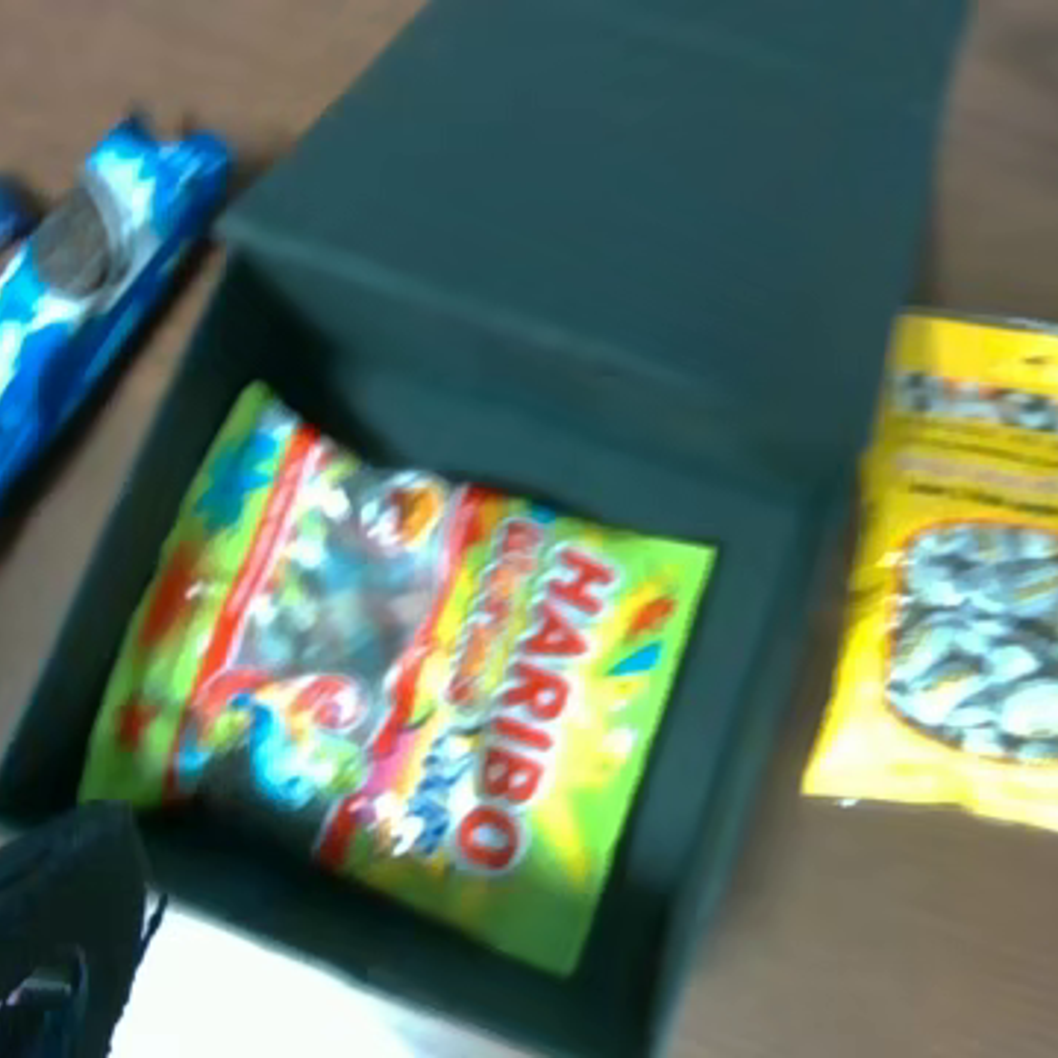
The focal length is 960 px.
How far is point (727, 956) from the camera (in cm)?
31.7
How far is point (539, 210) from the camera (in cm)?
30.3
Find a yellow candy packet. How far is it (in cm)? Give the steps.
Location: (985, 718)
Edges: (973, 809), (1042, 329)
Size in the image = √((1042 - 973)² + (809 - 329)²) = 485 px
Real size ≈ 16.6 cm
Depth = focal length × real size / size in the image = 960 × 16.6 / 485 = 32.9 cm
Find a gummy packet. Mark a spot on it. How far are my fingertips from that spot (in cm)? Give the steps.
Where the fingertips would meet: pixel (591, 874), depth ≈ 9.5 cm
Gummy packet: pixel (389, 686), depth ≈ 30.6 cm
Forward = object depth - fingertip depth = 30.6 - 9.5 = 21.1 cm
Right of the fingertips ≈ -6.5 cm
Down from the fingertips ≈ 1.7 cm
Total distance = √(forward² + right² + down²) = √(21.1² + (-6.5)² + 1.7²) = 22.1 cm
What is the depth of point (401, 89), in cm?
33.0
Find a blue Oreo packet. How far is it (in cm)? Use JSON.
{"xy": [19, 368], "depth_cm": 32.2}
